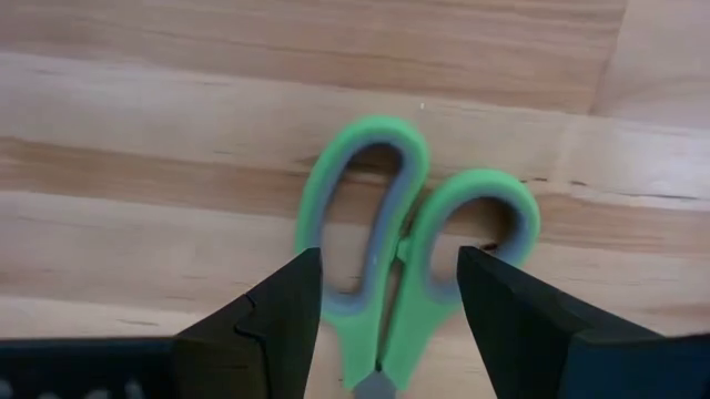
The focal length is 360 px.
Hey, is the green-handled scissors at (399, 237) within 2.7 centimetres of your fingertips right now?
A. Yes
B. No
A. Yes

